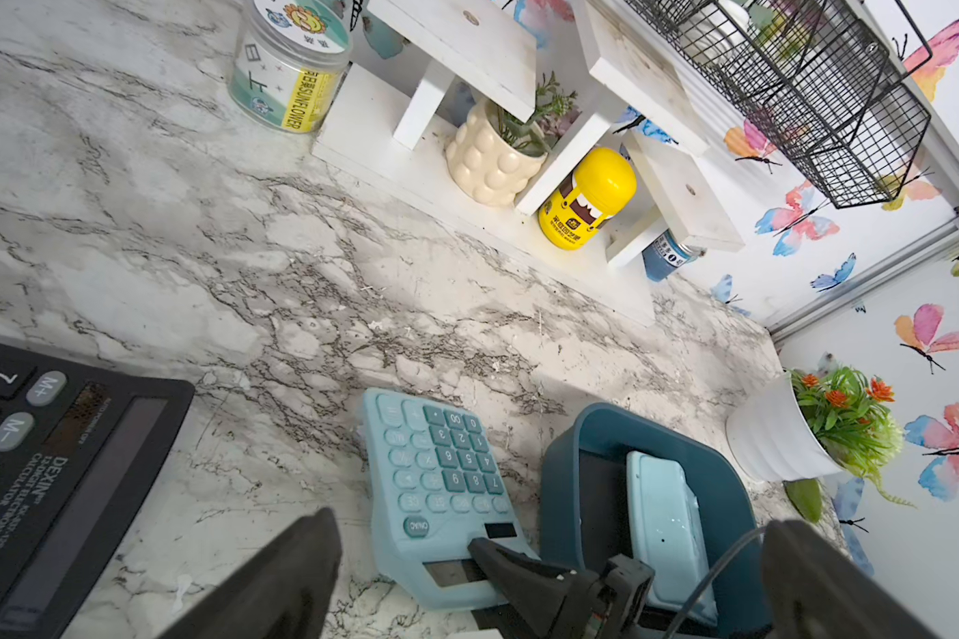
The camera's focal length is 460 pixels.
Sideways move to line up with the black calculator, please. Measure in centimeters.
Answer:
24.7 cm left
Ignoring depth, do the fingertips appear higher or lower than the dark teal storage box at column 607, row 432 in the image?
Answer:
Lower
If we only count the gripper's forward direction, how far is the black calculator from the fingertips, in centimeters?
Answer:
Roughly 10.1 cm
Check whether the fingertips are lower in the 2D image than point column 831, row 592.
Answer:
No
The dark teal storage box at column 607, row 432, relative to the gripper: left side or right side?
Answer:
Right
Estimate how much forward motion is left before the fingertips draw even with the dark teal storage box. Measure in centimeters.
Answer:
Roughly 27.1 cm
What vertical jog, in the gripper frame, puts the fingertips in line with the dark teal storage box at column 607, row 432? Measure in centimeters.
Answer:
23.5 cm down
